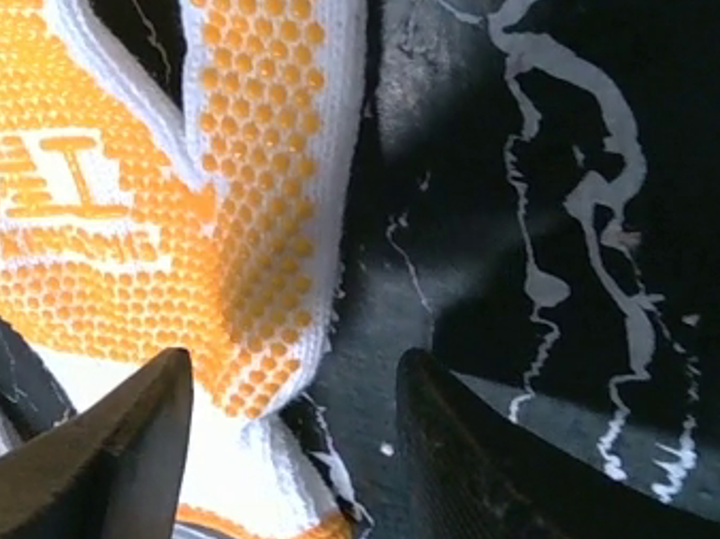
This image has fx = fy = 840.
From the end effector fingertips to the orange-dotted palm @ x=124, y=224 it is 0.05 m.
